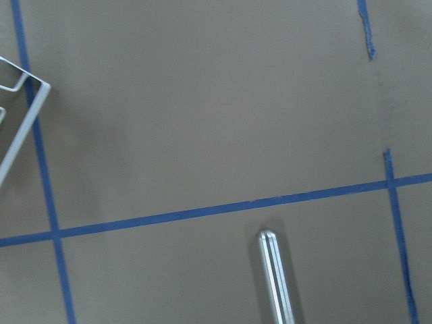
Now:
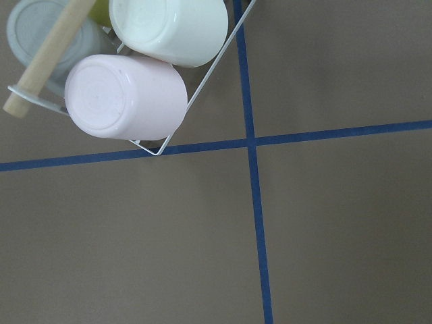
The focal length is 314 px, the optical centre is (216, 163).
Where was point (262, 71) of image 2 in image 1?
[63, 163]
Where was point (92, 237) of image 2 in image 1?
out of view
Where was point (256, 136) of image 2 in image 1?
[60, 228]
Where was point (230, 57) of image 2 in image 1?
[29, 150]
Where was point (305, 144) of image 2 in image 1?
[109, 233]
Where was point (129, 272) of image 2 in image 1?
out of view
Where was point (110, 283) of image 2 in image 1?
out of view
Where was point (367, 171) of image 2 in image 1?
[172, 257]
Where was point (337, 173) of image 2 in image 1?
[143, 261]
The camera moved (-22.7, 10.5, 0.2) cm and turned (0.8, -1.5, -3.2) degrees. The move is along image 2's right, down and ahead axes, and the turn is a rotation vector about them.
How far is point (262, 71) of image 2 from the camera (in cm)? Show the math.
Same point in image 1: (63, 163)
Lens distortion: small
Without the rotation = (63, 163) rotated by (-0.8, 1.5, 3.2) degrees = (73, 159)
Parallax in x = 73 - 262 = -189 px
Pixels from centre = 73 - 216 = -143 px
Depth = (focal length * move right - pixels from centre * move ahead) / parallax = (314 * (-22.7) - (-143) * 0.2) / (-189) = (-7127.8 - (-28.6)) / (-189) = -7099.2 / (-189) = 37.6 cm
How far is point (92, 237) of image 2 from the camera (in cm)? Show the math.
Same point in image 1: out of view, so can't triangulate
Estimated depth: about 38.1 cm
